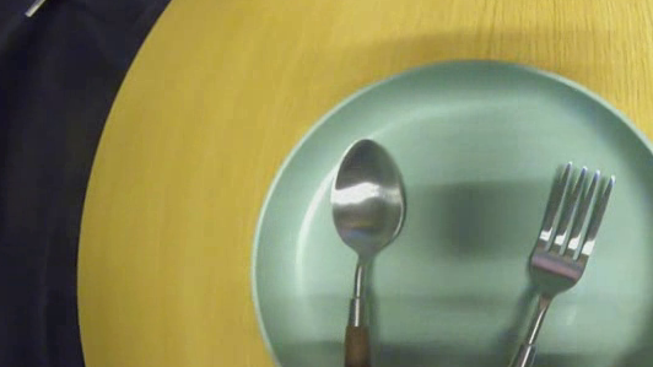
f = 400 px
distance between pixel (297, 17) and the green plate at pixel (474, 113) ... 213 millimetres.
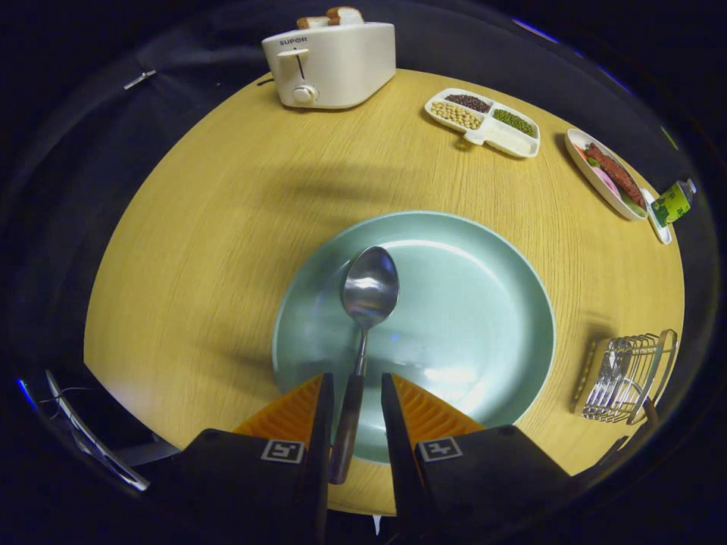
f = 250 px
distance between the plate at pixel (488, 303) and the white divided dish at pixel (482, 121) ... 282 millimetres.
